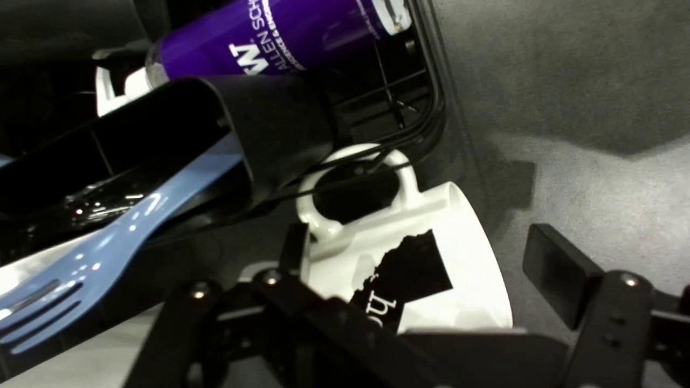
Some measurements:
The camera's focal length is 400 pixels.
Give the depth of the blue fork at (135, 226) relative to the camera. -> About 6.6 inches.
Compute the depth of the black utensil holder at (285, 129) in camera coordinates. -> About 6.9 inches.
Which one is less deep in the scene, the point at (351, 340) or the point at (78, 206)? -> The point at (351, 340).
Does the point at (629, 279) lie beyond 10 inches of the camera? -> No.
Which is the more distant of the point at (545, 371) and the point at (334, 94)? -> The point at (334, 94).
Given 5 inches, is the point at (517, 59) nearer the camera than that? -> No.
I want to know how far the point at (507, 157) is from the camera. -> About 9.9 inches.
